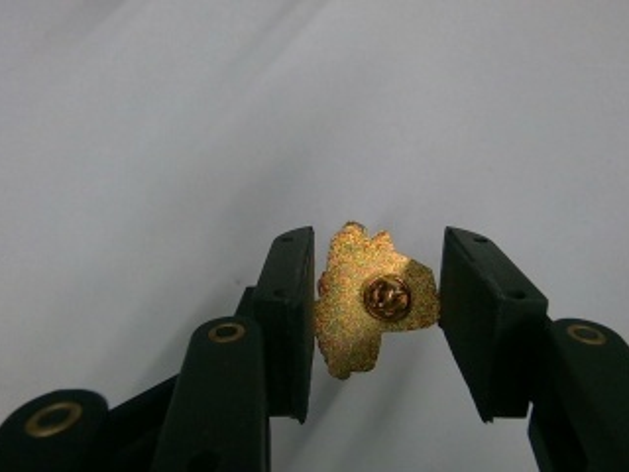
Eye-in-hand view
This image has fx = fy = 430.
Question: does the small gold glitter pin @ (372, 295) sit further than 200 mm away from the lens
a) No
b) Yes
Answer: a)

Question: Let me know the depth of the spot at pixel (173, 138).
a) 265 mm
b) 418 mm
c) 168 mm
d) 106 mm
Answer: c)

Question: Say how far the spot at pixel (162, 260) is from the spot at pixel (517, 28).
a) 39 mm
b) 83 mm
c) 176 mm
Answer: c)

Question: Along the viewing direction, how far away is the spot at pixel (576, 156)?
a) 88 mm
b) 163 mm
Answer: b)

Question: Range to the spot at pixel (162, 260)?
a) 711 mm
b) 332 mm
c) 72 mm
d) 155 mm
Answer: d)

Question: Under 75 mm from the camera, the spot at pixel (500, 48)?
a) No
b) Yes
Answer: a)

